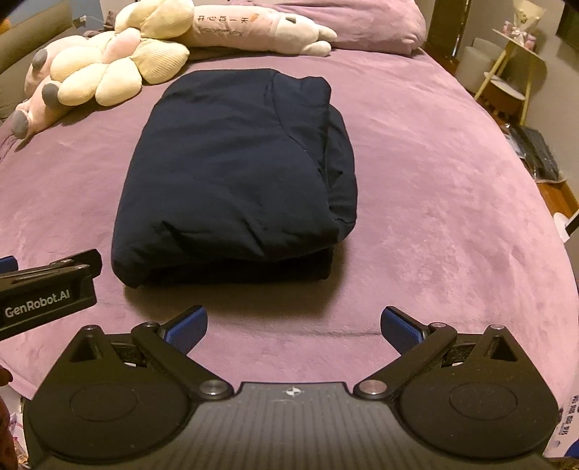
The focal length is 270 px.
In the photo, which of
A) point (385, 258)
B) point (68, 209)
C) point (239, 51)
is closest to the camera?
point (385, 258)

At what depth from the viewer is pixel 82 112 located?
0.546 meters

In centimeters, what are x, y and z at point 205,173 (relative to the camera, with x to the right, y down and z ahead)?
(-7.8, -6.3, 22.0)

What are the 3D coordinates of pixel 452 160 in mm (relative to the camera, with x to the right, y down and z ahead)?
(277, -151, 399)

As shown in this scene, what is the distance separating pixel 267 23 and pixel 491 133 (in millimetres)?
667

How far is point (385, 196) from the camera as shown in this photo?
0.347 meters

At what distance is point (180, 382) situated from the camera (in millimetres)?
58

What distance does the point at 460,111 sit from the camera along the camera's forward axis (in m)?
0.487

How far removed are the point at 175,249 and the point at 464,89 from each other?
85.0 centimetres

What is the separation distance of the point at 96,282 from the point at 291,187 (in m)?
0.266

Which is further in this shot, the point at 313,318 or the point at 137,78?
the point at 137,78

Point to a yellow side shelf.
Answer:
[505,86]

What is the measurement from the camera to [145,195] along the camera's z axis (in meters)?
0.214

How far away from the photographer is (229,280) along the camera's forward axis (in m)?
0.269

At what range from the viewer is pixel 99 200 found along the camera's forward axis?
344 mm

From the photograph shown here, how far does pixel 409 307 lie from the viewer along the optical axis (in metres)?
0.262

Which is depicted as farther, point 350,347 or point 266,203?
point 350,347

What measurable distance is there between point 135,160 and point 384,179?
330 mm
